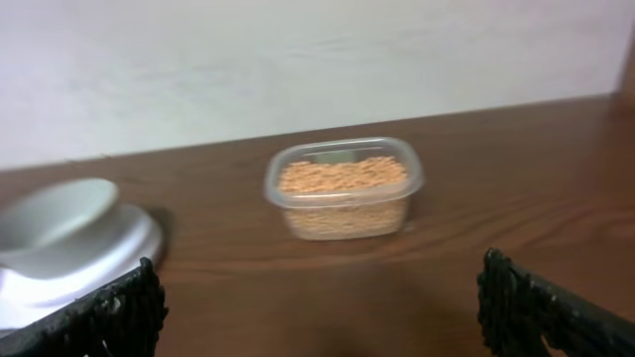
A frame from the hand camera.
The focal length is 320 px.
The along-axis distance from the fingertips to the white scale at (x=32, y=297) works out to 15 cm.
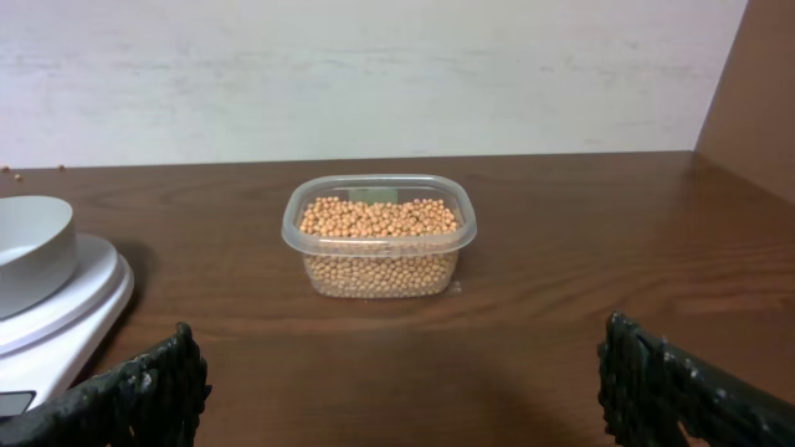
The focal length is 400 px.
The along-axis distance from the fingertips to the bowl at (x=37, y=221) works out to 23 cm.
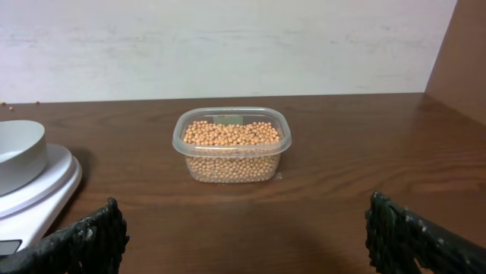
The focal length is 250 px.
The along-axis distance from the fingertips to the white scale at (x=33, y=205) works out to 15 cm.
